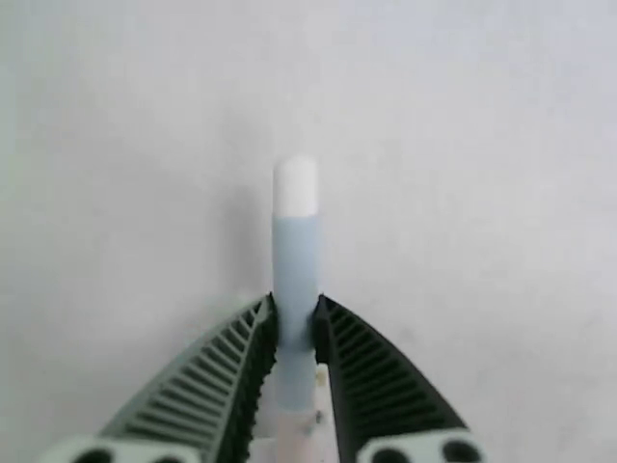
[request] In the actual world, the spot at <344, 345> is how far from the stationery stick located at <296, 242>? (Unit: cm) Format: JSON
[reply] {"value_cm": 3.1}
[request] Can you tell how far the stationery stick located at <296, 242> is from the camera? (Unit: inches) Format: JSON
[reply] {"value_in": 4.8}
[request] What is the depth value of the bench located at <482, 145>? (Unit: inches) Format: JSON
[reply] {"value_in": 5.5}
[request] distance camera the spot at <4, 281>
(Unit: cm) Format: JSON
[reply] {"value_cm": 15.1}
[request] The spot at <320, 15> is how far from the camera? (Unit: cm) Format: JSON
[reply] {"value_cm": 13.4}
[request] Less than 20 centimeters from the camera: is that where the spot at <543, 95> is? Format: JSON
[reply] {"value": true}
